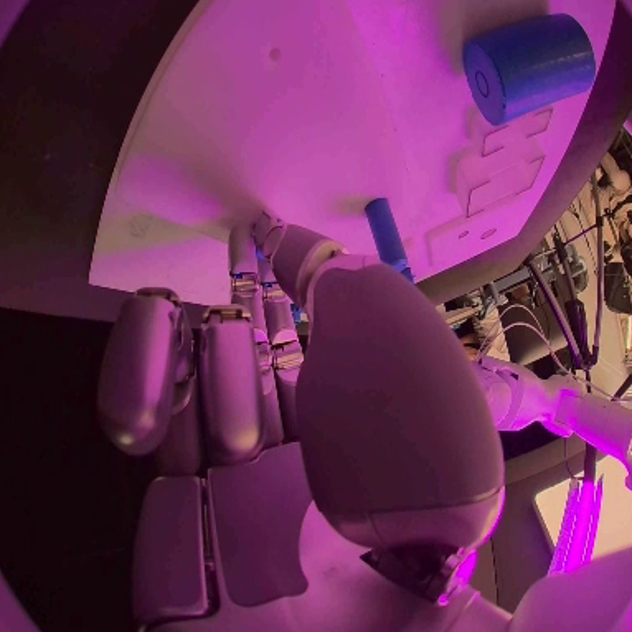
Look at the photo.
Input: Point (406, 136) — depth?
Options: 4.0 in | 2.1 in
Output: 4.0 in
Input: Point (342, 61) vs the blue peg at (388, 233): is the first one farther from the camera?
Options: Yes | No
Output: No
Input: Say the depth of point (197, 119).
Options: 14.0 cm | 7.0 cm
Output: 7.0 cm
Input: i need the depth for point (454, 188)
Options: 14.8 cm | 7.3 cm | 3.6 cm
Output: 14.8 cm
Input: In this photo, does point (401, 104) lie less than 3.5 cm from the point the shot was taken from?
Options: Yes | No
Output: No
